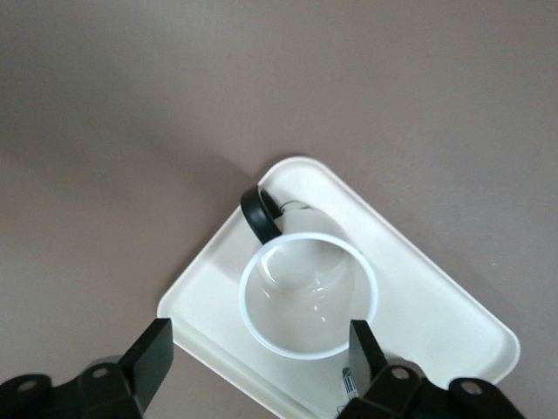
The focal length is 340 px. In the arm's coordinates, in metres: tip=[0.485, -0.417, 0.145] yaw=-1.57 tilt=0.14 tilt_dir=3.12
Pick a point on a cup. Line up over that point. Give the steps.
Cup: pixel (307, 283)
Where the gripper would land: (270, 245)
Error right in the picture ≈ 0.033 m
Error up in the picture ≈ -0.037 m
Picture right, in the arm's axes = (cos(yaw), sin(yaw)) = (cos(-1.57), sin(-1.57)) = (0.001, -1.000)
Picture up, in the arm's axes = (-sin(yaw), cos(yaw)) = (1.000, 0.001)
Move = error right × picture right + error up × picture up = 0.033 × (0.001, -1.000) + (-0.037) × (1.000, 0.001) = (-0.037, -0.033) m
New position = tip + move = (0.485, -0.417) + (-0.037, -0.033) = (0.448, -0.450) m
Length of the move = √((-0.037)² + (-0.033)²) = 0.050 m
Lined up before the move (within 0.02 m)? 0.050 ≥ 0.02, so no
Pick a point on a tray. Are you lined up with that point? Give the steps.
Tray: pixel (429, 323)
Where the gripper would land: (270, 245)
Error right in the picture ≈ 0.151 m
Error up in the picture ≈ -0.082 m
Picture right, in the arm's axes = (cos(yaw), sin(yaw)) = (cos(-1.57), sin(-1.57)) = (0.001, -1.000)
Picture up, in the arm's axes = (-sin(yaw), cos(yaw)) = (1.000, 0.001)
Move = error right × picture right + error up × picture up = 0.151 × (0.001, -1.000) + (-0.082) × (1.000, 0.001) = (-0.082, -0.151) m
New position = tip + move = (0.485, -0.417) + (-0.082, -0.151) = (0.403, -0.568) m
Length of the move = √((-0.082)² + (-0.151)²) = 0.172 m
Lined up (within 0.02 m)? 0.172 ≥ 0.02, so no
